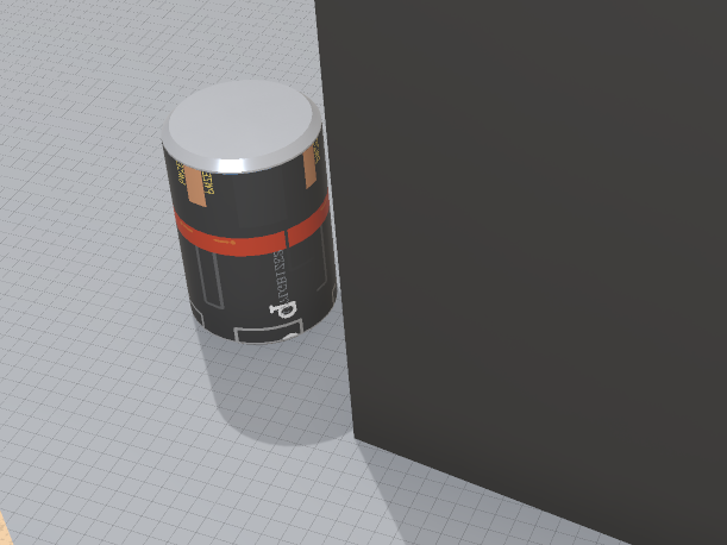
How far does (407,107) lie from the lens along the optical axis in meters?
0.55

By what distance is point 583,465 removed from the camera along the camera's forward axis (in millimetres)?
613

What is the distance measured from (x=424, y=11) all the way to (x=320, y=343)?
0.828ft

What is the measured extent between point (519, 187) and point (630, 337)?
0.07 meters

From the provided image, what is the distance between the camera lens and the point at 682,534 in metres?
0.61

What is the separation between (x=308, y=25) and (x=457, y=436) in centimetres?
40.9

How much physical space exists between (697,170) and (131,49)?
544mm

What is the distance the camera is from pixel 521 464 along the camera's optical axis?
633 mm

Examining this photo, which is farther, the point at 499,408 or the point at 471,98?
the point at 499,408

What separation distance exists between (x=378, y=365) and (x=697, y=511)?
0.479 feet

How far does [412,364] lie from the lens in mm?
632

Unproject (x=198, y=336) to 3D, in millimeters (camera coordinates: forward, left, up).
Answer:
(745, 81, -31)

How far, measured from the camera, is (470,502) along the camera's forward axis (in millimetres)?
649

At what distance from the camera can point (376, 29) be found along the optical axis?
1.757ft

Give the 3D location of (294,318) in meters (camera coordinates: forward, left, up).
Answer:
(0.727, 0.033, -0.022)

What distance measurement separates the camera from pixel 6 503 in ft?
2.18

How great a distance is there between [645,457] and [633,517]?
36 mm

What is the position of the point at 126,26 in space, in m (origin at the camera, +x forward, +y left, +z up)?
(0.987, 0.154, 0.160)

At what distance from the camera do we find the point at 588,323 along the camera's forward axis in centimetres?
56.5
